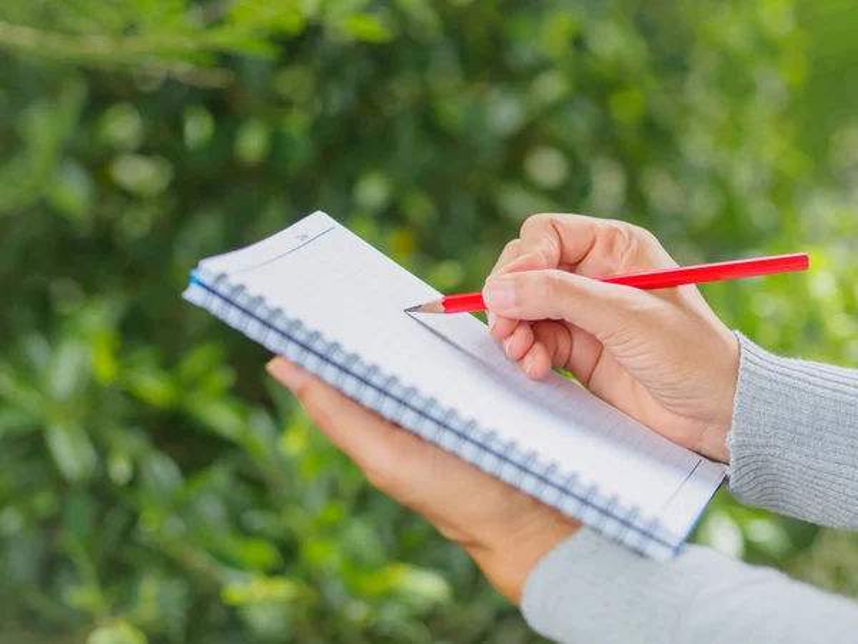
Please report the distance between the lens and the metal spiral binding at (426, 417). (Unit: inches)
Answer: Approximately 19.8 in
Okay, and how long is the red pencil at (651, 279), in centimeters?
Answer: Approximately 16.3 cm
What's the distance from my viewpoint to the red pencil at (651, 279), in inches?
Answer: Approximately 21.7 in
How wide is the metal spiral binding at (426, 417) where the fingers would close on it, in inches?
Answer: Approximately 0.6 in
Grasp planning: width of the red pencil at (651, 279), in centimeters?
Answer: Approximately 0.6 cm
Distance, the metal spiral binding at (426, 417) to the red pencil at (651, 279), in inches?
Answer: Approximately 4.5 in
